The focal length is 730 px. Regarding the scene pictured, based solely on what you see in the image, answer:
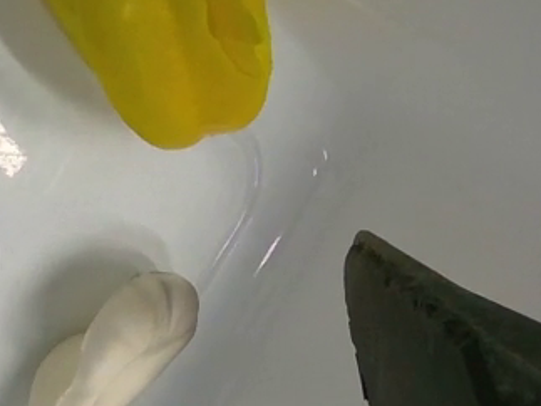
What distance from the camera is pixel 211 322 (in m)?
0.293

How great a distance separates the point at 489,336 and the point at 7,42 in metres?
0.152

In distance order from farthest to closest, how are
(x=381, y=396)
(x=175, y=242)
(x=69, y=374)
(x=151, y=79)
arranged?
(x=175, y=242) > (x=69, y=374) > (x=151, y=79) > (x=381, y=396)

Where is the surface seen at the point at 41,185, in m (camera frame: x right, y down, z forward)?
(-0.071, -0.005, 0.216)

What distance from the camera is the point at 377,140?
0.290 metres

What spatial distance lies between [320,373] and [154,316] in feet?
0.265

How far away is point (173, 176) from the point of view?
253 mm

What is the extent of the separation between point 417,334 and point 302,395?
0.585 ft

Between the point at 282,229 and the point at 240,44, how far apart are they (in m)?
0.128

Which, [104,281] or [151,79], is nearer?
[151,79]

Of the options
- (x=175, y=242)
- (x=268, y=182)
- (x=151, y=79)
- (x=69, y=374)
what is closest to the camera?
(x=151, y=79)

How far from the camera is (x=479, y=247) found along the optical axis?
26.6 cm

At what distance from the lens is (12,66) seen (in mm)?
196

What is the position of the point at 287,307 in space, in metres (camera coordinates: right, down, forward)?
(0.006, 0.041, 0.296)

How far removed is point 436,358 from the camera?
0.102 m

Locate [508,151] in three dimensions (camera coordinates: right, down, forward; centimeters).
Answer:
(7.7, -1.7, 24.7)

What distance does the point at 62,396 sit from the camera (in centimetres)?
22.1

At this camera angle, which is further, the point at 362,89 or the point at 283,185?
the point at 283,185

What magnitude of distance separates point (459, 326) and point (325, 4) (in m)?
0.153

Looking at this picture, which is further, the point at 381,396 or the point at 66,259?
the point at 66,259

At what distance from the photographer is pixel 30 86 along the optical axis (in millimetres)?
202

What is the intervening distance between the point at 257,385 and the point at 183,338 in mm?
50

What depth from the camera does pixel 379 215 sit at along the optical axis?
291mm
